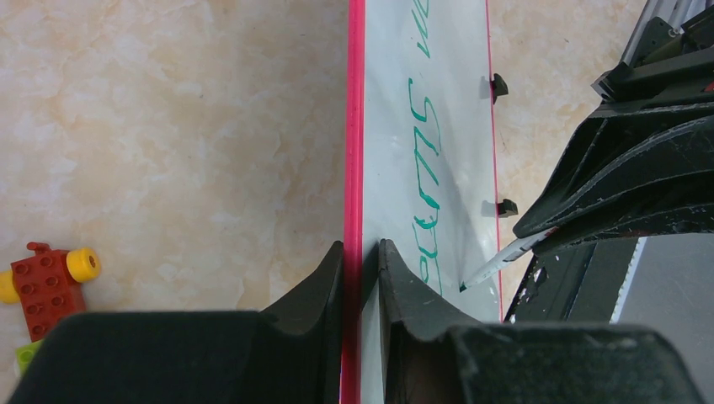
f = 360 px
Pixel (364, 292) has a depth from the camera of 5.1 inches.
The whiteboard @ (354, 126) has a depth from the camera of 5.5 inches.
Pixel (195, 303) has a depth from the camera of 12.9 inches.
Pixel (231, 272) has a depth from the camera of 13.4 inches.
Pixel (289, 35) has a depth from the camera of 15.6 inches.
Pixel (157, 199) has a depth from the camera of 13.2 inches.
